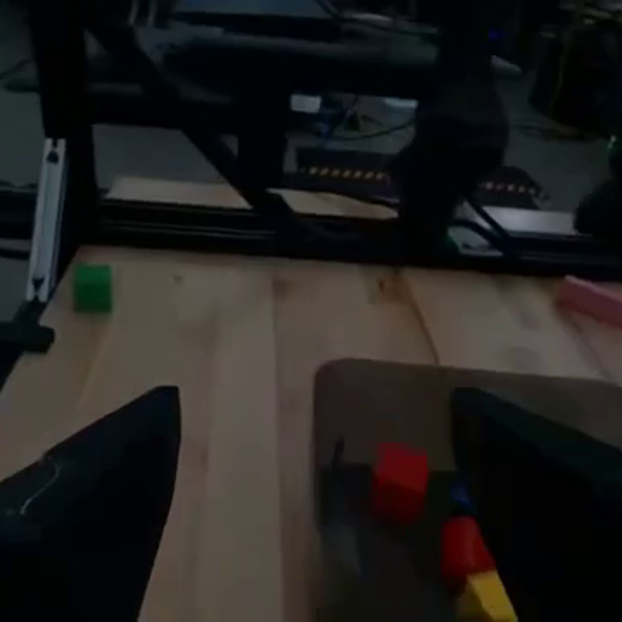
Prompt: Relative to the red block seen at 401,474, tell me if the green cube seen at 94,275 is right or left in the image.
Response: Left.

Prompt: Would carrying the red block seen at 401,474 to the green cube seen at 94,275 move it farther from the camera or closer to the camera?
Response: Farther.

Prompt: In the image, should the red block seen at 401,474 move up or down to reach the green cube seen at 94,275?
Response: Up.

